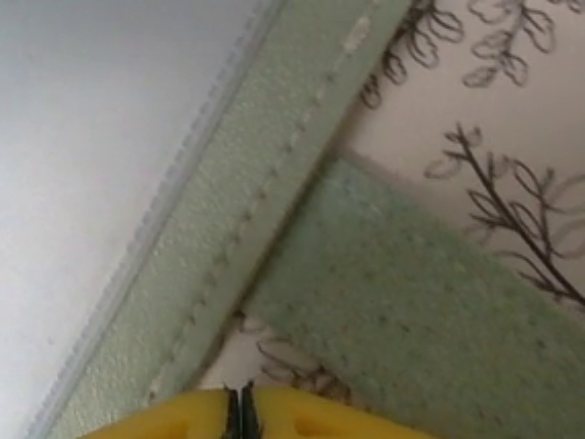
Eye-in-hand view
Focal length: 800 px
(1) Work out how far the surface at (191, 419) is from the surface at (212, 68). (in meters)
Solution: 0.040
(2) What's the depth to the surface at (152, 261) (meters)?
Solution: 0.099
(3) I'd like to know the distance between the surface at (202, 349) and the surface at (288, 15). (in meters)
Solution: 0.042
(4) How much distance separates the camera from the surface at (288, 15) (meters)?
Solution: 0.091
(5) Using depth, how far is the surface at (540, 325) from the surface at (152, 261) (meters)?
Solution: 0.045
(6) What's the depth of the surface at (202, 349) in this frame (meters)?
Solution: 0.100
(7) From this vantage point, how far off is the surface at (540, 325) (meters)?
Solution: 0.090
